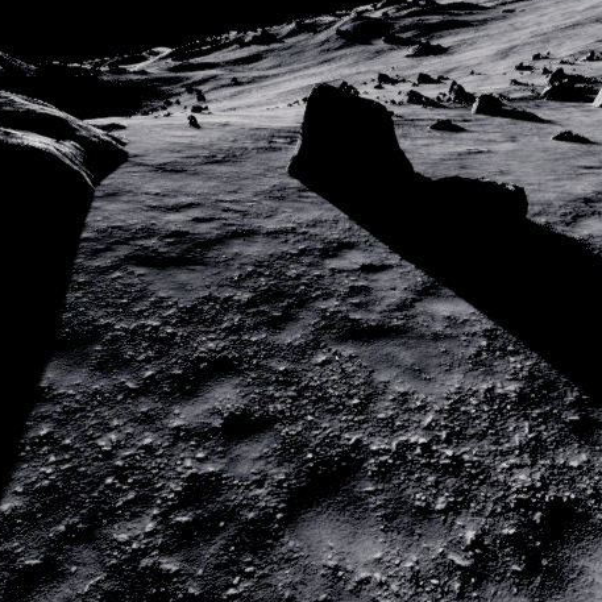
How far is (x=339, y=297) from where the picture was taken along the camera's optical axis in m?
7.22

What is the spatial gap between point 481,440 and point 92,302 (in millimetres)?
6086

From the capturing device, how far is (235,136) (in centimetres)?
1780

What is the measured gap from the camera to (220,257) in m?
8.25

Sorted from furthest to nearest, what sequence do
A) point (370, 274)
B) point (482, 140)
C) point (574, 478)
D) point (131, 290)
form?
point (482, 140), point (370, 274), point (131, 290), point (574, 478)

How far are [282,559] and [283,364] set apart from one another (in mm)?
2447

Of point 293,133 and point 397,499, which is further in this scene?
point 293,133

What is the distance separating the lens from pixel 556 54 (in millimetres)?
51962

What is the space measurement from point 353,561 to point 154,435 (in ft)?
8.36

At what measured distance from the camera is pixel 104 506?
436 cm

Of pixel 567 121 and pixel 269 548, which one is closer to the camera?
pixel 269 548

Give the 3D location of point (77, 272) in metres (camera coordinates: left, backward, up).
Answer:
(4.12, -7.68, 0.54)

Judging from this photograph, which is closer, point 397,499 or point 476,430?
point 397,499

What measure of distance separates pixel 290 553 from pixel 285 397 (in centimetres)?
183

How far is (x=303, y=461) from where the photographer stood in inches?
187

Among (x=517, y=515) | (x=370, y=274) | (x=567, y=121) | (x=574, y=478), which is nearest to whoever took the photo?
(x=517, y=515)

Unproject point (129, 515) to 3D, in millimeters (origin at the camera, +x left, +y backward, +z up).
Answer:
(1702, -4294, -2116)

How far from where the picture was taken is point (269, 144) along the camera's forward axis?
16.6 meters

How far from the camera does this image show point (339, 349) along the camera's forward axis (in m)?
6.19

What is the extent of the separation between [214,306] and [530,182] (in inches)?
417

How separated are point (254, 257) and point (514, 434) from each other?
5278mm

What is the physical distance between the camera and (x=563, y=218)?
32.9 feet

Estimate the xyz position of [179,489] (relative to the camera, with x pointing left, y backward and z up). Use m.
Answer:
(1.27, -4.51, -1.95)
